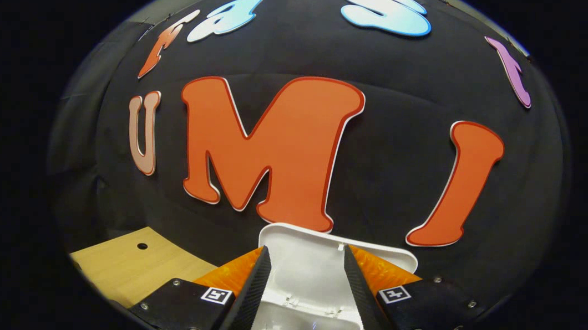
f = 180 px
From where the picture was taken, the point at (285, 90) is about 241 mm away.
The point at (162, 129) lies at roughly 336 mm from the camera.
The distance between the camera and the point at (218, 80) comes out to 265 mm.
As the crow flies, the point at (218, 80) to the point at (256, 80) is 75 mm.
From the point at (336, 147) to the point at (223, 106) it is 203 mm.
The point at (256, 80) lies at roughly 257 mm from the camera.
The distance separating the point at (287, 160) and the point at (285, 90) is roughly 119 mm.
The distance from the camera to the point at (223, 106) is 272 mm.
